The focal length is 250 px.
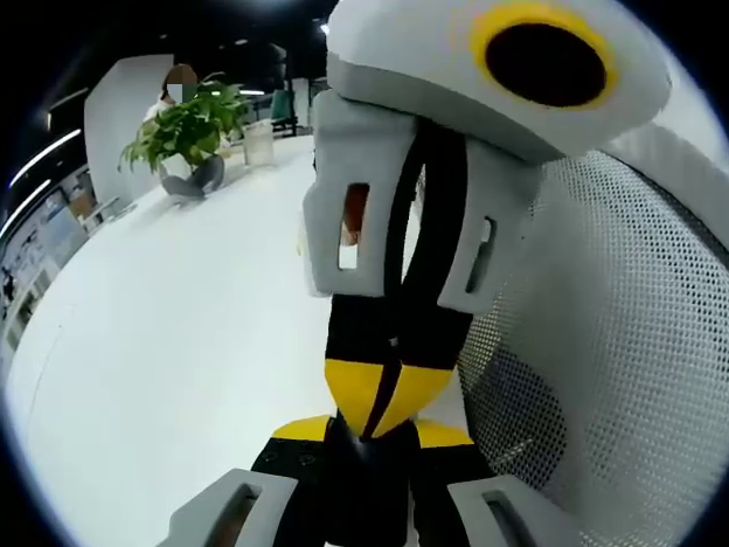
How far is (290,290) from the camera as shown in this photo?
0.222 m

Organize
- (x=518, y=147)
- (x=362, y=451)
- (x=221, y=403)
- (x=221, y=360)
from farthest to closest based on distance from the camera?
(x=221, y=360) → (x=221, y=403) → (x=362, y=451) → (x=518, y=147)

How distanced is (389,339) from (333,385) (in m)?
0.029

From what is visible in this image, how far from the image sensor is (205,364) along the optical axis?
0.157 meters

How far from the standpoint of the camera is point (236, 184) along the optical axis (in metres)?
0.524

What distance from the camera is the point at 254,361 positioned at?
162 millimetres

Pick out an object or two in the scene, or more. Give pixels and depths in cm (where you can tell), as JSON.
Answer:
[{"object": "white mesh panel", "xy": [619, 346]}, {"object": "pale cup", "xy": [259, 144], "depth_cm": 56.8}, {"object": "white table", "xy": [164, 346], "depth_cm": 16.6}, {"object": "potted plant", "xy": [187, 126]}]

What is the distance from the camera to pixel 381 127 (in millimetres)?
69

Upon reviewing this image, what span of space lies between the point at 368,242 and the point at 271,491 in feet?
0.267

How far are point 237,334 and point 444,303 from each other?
0.168 m

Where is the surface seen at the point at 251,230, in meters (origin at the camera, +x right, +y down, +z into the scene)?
(-0.158, -0.062, 0.318)

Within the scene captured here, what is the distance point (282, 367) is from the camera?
159mm

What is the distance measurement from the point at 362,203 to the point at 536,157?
0.212 ft

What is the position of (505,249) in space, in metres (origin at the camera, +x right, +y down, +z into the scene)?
(0.054, -0.010, 0.083)

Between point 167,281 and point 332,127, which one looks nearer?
point 332,127

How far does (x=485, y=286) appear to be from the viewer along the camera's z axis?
0.287ft

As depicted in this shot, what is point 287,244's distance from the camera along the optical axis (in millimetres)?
284

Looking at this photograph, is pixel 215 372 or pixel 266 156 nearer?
pixel 215 372
